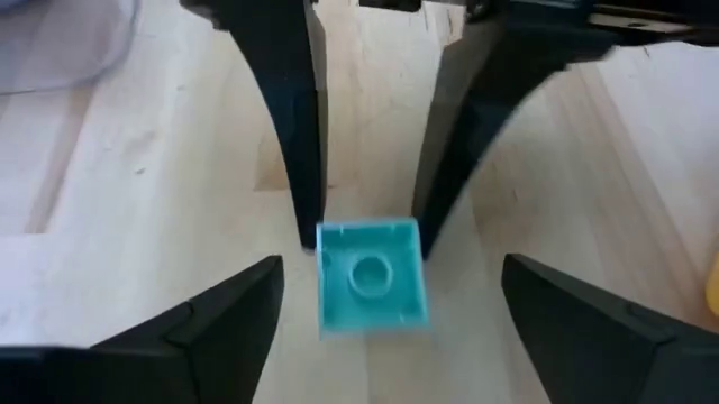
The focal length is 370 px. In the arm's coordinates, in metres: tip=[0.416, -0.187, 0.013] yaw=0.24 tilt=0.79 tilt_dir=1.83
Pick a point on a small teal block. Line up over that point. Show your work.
Small teal block: pixel (373, 296)
Spot straight below the gripper: (396, 270)
Gap right in the image: about -0.007 m
Gap up in the image: about -0.009 m
Image right, in the arm's axes = (cos(yaw), sin(yaw)) = (cos(0.24), sin(0.24)) = (0.971, 0.238)
Image up, in the arm's axes = (-sin(yaw), cos(yaw)) = (-0.238, 0.971)
Move = gap right * image right + gap up * image up = -0.007 * (0.971, 0.238) + (-0.009) * (-0.238, 0.971) = (-0.005, -0.010) m
Target = tip + move = (0.416, -0.187) + (-0.005, -0.010) = (0.411, -0.197) m
Length of the move = sqrt((-0.005)^2 + (-0.010)^2) = 0.011 m
Already lined up (within 0.02 m)? 0.011 < 0.02, so yes
